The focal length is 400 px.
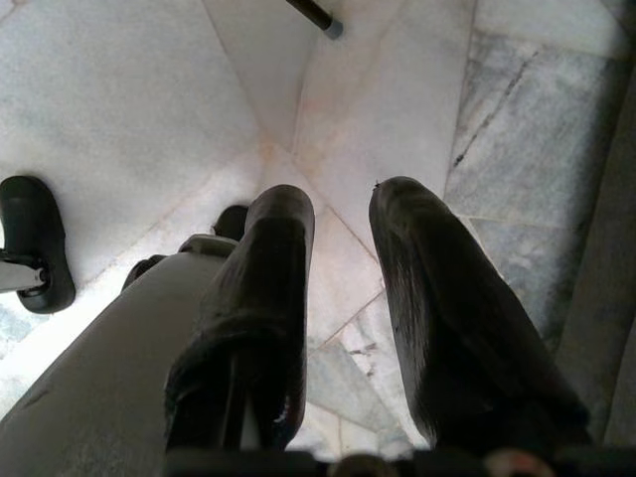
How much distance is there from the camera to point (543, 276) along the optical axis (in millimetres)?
687

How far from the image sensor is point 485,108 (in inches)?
24.52

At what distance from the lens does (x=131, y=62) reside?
1.827 feet

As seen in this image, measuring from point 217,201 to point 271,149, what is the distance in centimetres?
11.0

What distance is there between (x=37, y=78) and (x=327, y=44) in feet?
1.298

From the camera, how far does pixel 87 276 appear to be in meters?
0.589

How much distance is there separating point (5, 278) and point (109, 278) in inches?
4.82

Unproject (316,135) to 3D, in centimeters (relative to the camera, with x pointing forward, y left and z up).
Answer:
(59.6, 0.3, 14.5)

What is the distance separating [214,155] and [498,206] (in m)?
0.455

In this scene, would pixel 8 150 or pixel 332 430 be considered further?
pixel 332 430

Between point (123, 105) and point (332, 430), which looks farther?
point (332, 430)

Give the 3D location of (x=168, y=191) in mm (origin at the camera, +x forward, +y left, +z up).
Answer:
(575, 215, 61)

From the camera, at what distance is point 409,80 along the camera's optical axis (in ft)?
1.956

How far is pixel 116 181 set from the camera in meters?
0.563

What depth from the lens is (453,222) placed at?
73 mm

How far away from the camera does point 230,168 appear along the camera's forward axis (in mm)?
584

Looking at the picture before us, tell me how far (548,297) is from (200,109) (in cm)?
64.7

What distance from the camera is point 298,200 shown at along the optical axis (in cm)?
8.7

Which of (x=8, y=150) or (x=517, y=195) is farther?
(x=517, y=195)

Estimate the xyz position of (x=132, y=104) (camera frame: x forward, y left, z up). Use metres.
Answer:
(0.560, 0.260, 0.180)

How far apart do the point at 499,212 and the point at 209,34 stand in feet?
1.701
